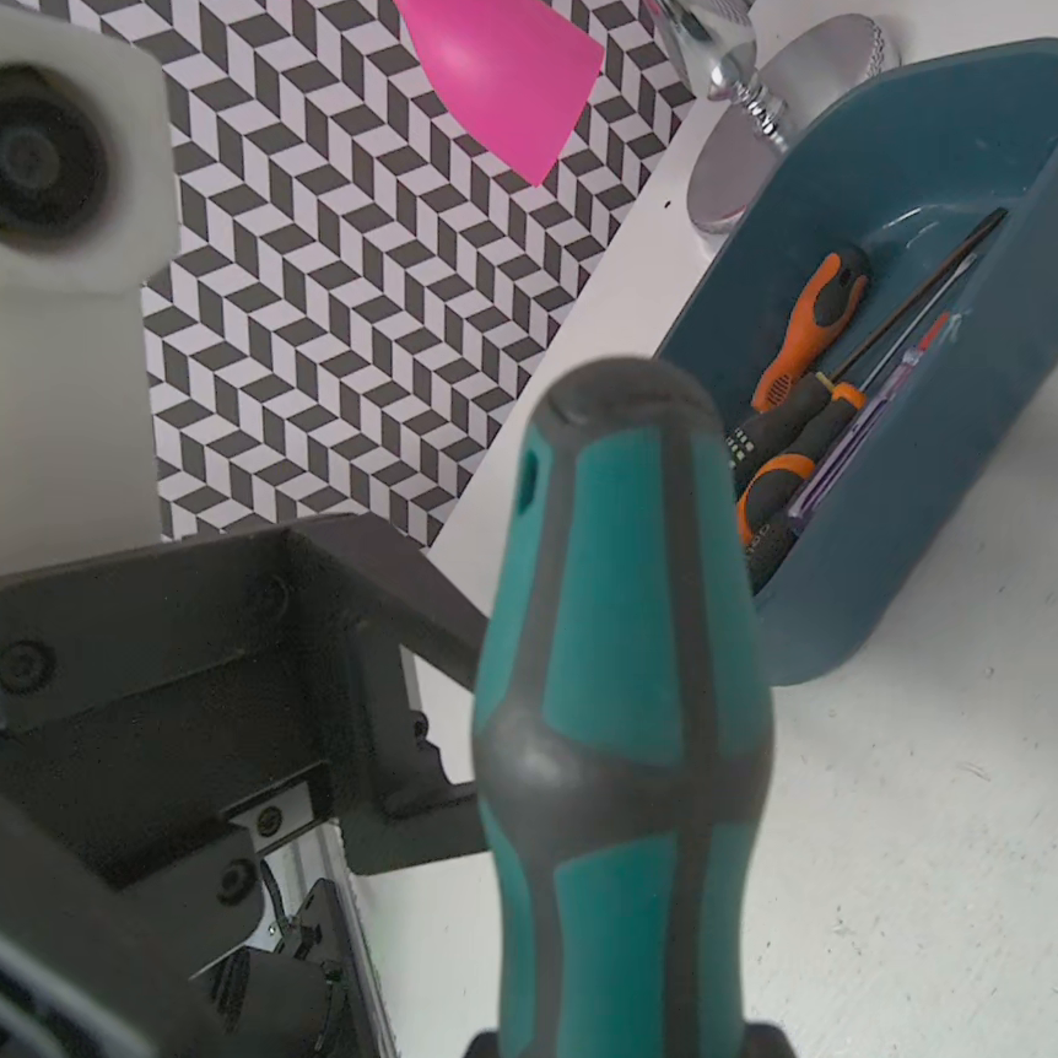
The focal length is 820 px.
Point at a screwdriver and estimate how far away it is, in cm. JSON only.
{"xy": [617, 673], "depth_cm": 6.6}
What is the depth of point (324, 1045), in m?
0.42
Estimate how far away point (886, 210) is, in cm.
39.0
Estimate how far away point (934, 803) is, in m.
0.26
